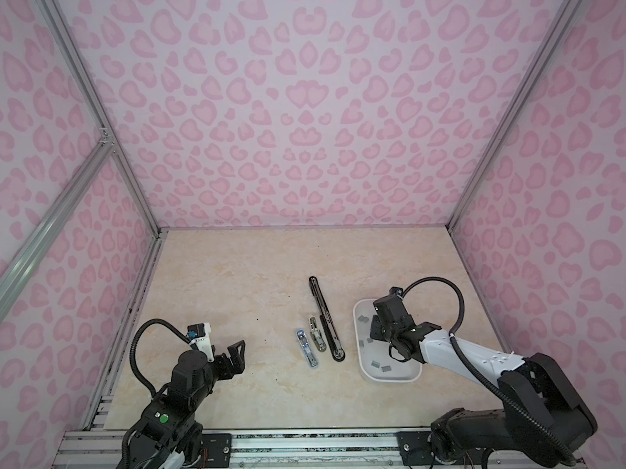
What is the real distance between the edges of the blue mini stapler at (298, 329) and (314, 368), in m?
0.117
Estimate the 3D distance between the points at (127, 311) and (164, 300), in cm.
14.4
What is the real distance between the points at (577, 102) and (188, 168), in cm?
108.0
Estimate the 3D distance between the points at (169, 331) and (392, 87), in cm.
87.0
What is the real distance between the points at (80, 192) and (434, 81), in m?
0.993
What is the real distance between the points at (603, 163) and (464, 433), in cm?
65.5
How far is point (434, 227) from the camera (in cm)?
125.3
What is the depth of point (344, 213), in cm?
121.4
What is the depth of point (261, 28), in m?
0.777
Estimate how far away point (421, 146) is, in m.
1.010
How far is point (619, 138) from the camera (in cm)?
65.0
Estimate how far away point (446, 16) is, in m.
0.756
